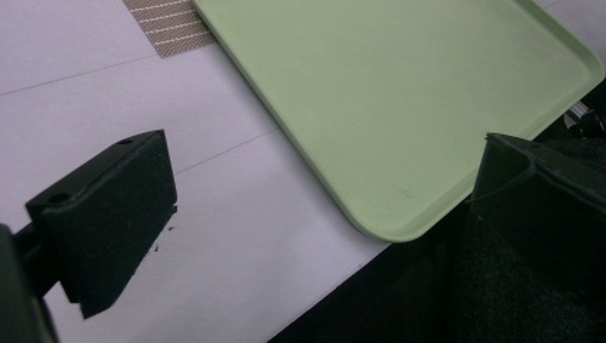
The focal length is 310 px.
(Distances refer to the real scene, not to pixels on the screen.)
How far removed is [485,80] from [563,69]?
0.124m

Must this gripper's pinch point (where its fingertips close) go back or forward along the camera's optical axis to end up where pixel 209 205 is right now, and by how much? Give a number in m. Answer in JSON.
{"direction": "forward", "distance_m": 0.074}

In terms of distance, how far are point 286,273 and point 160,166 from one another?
115 millimetres

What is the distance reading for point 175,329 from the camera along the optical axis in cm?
15.0

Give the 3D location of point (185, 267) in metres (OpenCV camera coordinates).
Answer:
(-0.062, 0.051, 0.163)

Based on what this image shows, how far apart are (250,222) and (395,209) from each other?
0.096 m

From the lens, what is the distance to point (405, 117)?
249mm

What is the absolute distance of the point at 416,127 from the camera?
247 millimetres

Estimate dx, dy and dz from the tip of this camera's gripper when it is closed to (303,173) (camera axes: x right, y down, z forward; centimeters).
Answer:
(-0.4, 0.6, 10.0)

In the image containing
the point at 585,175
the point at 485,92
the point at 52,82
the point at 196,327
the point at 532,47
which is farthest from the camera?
the point at 532,47

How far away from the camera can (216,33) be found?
9.23 inches

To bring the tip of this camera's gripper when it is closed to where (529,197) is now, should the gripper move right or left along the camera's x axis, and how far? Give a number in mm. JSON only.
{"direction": "right", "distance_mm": 49}

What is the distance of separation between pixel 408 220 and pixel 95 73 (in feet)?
0.748

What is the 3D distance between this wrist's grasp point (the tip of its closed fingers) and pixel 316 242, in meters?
0.093

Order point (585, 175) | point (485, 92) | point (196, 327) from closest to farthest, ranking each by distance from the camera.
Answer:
1. point (585, 175)
2. point (196, 327)
3. point (485, 92)

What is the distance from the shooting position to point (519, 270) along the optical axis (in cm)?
21.6

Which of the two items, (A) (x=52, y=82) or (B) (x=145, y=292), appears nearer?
(B) (x=145, y=292)

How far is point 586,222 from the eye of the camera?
0.061 metres

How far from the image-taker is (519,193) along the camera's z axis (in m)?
0.075

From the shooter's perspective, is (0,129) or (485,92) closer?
(0,129)

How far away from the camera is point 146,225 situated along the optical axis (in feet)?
0.245

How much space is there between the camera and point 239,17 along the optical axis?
0.253 meters

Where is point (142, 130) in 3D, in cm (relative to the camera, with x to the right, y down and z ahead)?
(-10.0, -2.6, 19.2)

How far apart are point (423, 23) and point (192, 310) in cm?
32.6

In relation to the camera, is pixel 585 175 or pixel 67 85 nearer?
pixel 585 175

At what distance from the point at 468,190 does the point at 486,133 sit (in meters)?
0.073

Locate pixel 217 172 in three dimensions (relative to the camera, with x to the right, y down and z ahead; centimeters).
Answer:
(-5.3, 0.0, 19.2)
